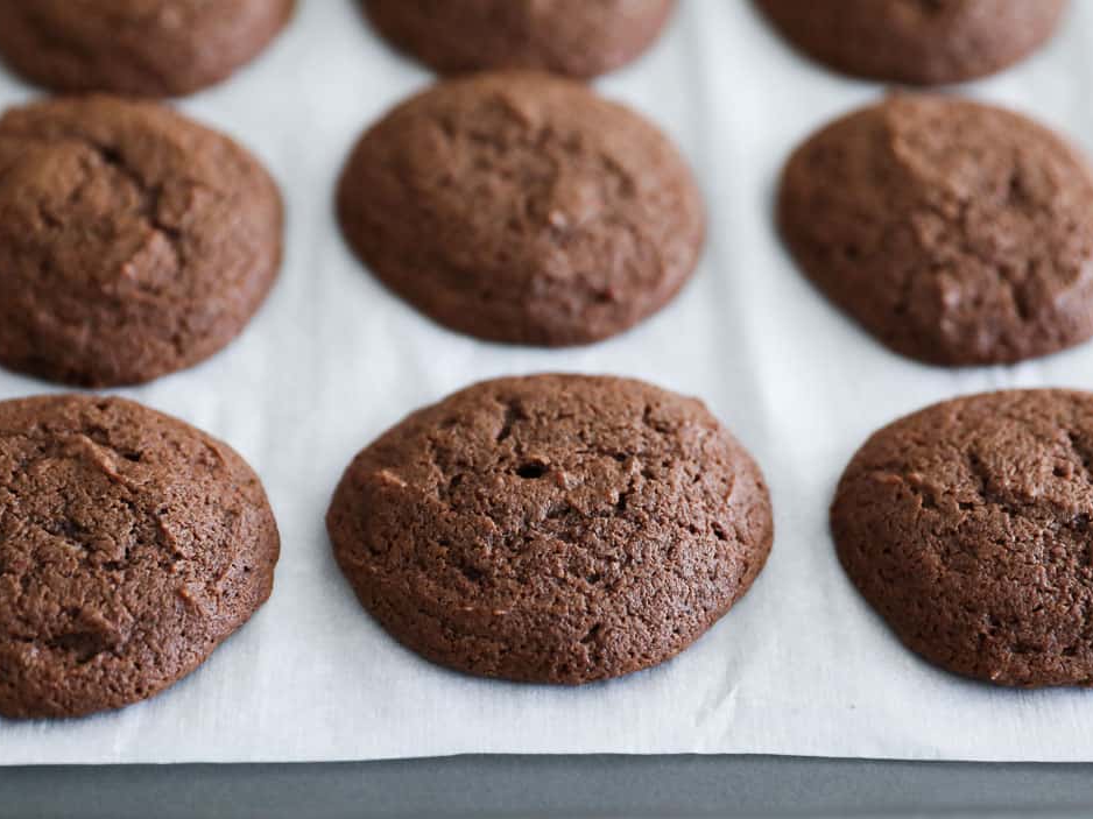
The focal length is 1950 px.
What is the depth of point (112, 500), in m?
0.28
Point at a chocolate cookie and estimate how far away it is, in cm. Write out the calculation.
Pixel: (554, 526)
Edges: (331, 538), (771, 517)
Span in the image = √((771 - 331)² + (538 - 517)²) = 441 px
True span ≈ 6.4 cm
Distance = focal length · true span / span in the image = 1950 · 6.4 / 441 = 28.3 cm
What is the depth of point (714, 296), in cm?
32.1
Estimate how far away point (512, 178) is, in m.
0.32
